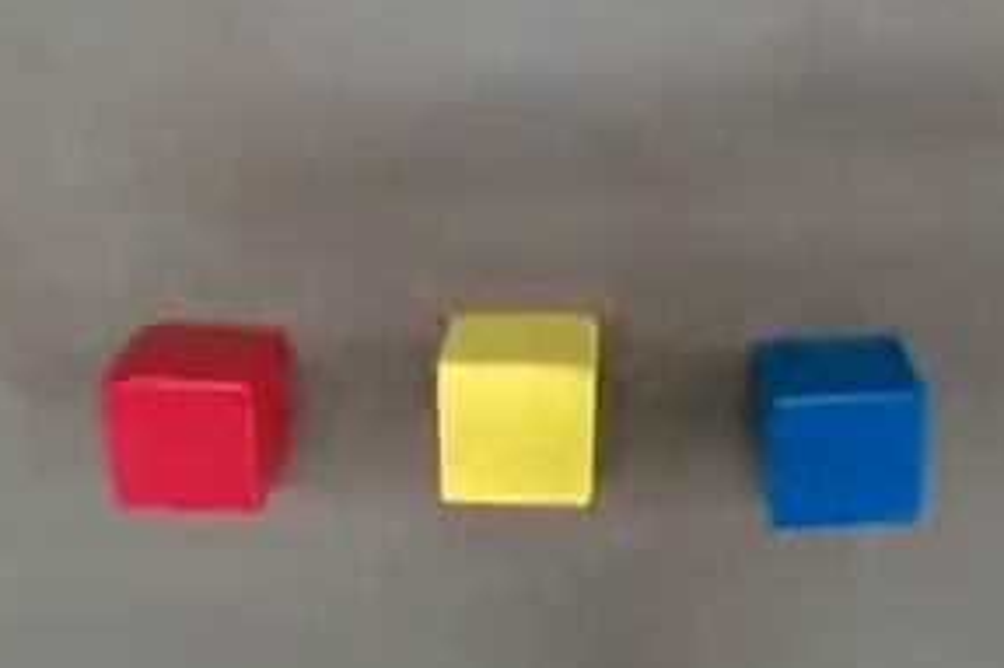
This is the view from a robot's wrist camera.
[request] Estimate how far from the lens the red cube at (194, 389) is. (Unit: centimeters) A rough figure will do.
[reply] It's roughly 42 cm from the lens.
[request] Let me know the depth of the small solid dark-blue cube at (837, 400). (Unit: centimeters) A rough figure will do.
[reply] About 43 cm.
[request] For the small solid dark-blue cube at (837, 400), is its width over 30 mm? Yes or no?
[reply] Yes
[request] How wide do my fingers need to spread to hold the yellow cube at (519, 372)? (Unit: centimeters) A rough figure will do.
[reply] About 5 cm.
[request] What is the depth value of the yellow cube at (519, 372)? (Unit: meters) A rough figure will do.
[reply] Around 0.43 m.
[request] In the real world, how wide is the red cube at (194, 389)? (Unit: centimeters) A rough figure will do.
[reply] 6 cm
